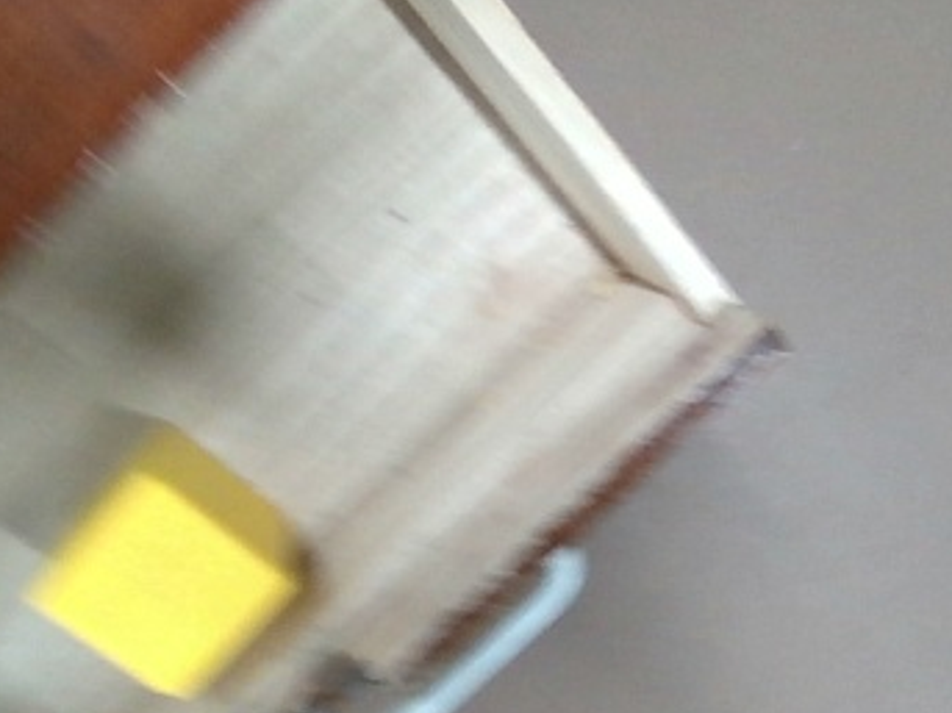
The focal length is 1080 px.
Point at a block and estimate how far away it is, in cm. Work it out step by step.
Pixel: (165, 561)
Endpoints: (105, 658), (246, 483)
Size in pixels = √((246 - 105)² + (658 - 483)²) = 225 px
Actual size ≈ 6.4 cm
Depth = focal length · actual size / size in pixels = 1080 · 6.4 / 225 = 30.7 cm
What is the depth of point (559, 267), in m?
0.326
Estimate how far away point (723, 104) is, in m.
0.443
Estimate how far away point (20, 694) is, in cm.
34.5
